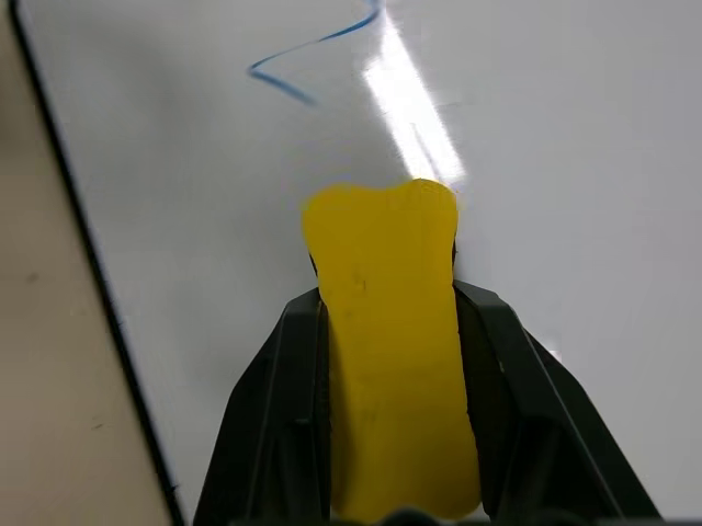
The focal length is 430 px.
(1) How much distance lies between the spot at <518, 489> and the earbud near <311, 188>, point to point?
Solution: Earbud not found
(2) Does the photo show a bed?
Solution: No
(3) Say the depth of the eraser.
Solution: 8.1 cm
